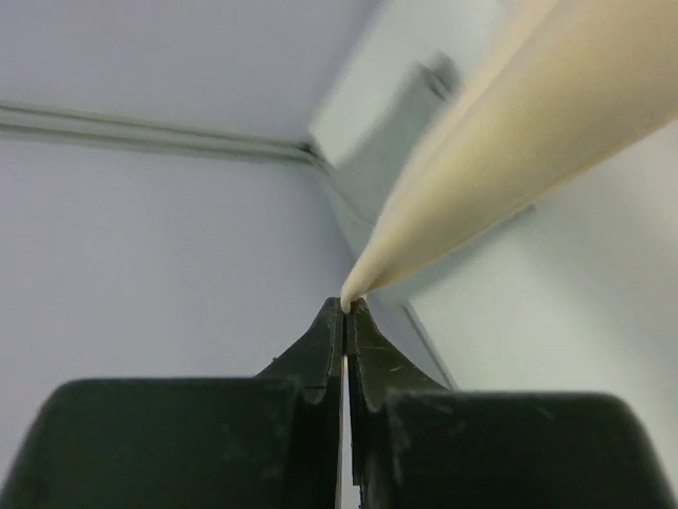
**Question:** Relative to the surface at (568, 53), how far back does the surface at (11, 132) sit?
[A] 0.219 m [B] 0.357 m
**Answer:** [B] 0.357 m

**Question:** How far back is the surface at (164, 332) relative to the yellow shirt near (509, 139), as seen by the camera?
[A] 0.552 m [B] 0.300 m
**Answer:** [B] 0.300 m

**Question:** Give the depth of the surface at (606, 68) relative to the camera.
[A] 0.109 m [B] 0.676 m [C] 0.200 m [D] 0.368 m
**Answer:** [A] 0.109 m

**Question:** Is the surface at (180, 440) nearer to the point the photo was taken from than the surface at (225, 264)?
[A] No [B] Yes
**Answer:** [B] Yes

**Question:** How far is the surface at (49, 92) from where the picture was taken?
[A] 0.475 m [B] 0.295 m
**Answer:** [A] 0.475 m

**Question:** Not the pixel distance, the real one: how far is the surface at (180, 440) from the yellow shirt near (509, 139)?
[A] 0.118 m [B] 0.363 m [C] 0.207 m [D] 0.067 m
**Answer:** [A] 0.118 m

